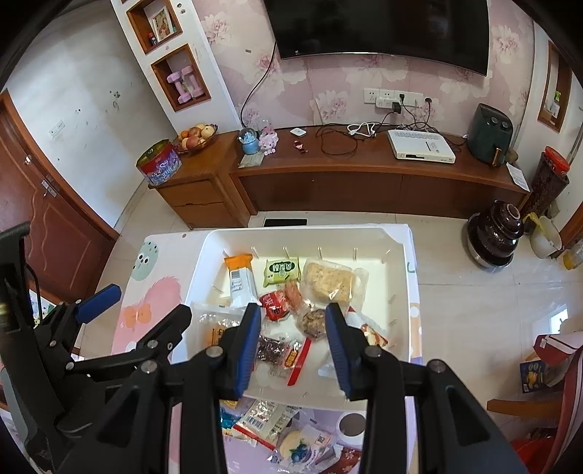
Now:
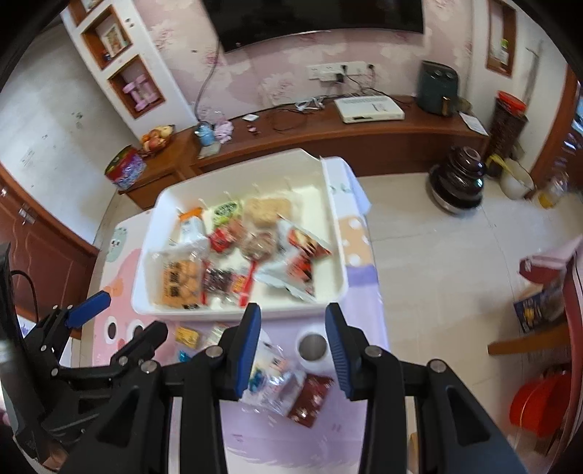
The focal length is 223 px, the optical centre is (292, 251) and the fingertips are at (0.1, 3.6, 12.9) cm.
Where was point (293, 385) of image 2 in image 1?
[330, 455]
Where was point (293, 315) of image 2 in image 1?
[340, 400]
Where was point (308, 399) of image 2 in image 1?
[341, 467]
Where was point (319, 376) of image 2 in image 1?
[354, 450]
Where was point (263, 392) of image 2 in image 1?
[306, 463]
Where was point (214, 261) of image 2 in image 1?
[265, 327]
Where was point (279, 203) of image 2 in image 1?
[344, 277]
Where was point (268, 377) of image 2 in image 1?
[312, 451]
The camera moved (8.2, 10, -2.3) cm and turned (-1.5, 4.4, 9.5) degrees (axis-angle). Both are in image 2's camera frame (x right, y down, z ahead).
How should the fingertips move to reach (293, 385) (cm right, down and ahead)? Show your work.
Match in image 1: (330, 455)
Lens distortion: too large to triangulate
Estimated depth ≈ 24.2 cm
Right of the camera ≈ 0.1 cm
Down from the camera ≈ 16.7 cm
Offset = (right, down, depth) - fingertips = (0.1, 16.7, 24.2) - (0.1, 3.6, 12.9) = (0.0, 13.1, 11.3) cm
If I closed now, would that point be between the fingertips? no
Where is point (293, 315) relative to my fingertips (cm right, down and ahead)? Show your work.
Match in image 1: (340, 400)
Lens distortion: too large to triangulate
Estimated depth ≈ 29.4 cm
Right of the camera ≈ 0.2 cm
Down from the camera ≈ 8.8 cm
Offset = (right, down, depth) - fingertips = (0.2, 8.8, 29.4) - (0.1, 3.6, 12.9) = (0.1, 5.2, 16.5) cm
If I closed now, would that point be between the fingertips? no
